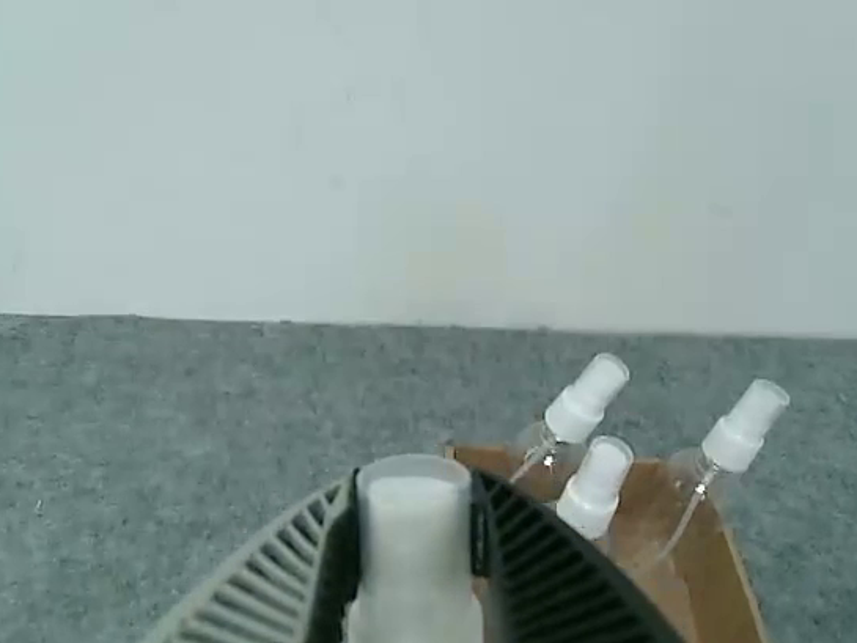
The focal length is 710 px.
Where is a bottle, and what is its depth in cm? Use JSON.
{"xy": [587, 503], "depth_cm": 30.8}
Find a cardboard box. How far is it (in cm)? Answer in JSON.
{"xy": [705, 598], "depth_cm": 40.5}
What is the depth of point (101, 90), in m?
0.399
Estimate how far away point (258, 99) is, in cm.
41.1
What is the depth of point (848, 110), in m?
0.440
